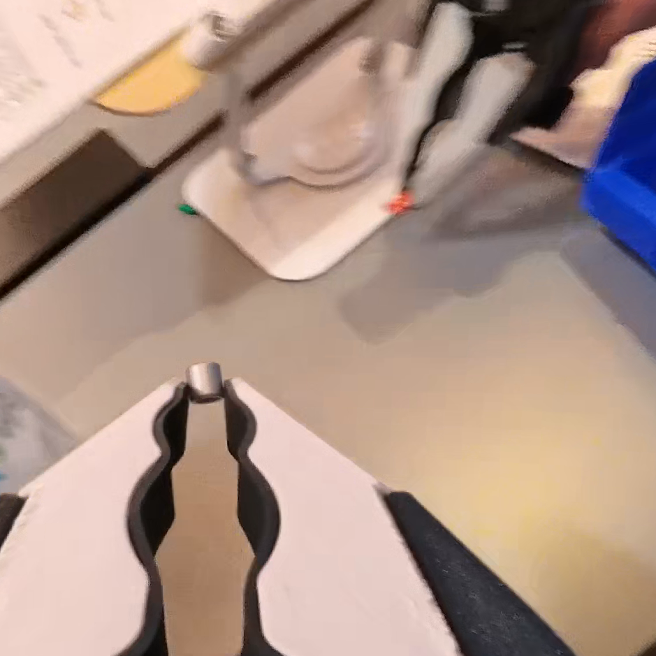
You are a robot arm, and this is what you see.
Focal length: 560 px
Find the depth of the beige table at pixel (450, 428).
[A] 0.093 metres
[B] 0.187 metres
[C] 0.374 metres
[C]
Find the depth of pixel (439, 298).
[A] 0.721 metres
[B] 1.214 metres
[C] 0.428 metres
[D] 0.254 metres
[C]
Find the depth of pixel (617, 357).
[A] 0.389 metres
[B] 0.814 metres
[A]
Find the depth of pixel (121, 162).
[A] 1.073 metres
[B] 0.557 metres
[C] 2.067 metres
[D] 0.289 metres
[B]
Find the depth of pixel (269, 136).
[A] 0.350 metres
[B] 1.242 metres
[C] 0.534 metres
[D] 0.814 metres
[C]
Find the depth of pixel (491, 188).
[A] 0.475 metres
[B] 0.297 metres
[A]
